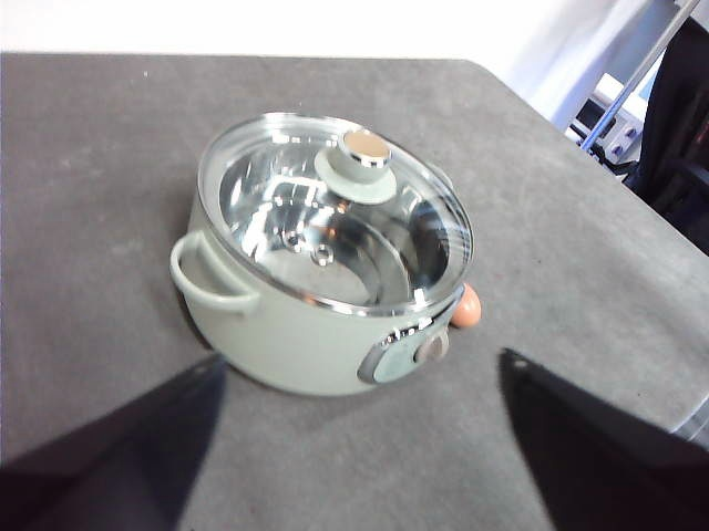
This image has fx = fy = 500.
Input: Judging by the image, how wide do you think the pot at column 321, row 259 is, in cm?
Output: The real width of the pot at column 321, row 259 is roughly 22 cm.
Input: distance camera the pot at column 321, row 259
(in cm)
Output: From the viewpoint of this photo, the pot at column 321, row 259 is 54 cm away.
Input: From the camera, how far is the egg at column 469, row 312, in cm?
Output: The egg at column 469, row 312 is at a depth of 54 cm.
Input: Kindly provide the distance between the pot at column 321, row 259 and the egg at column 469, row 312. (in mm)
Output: From the pot at column 321, row 259 to the egg at column 469, row 312 it is 169 mm.
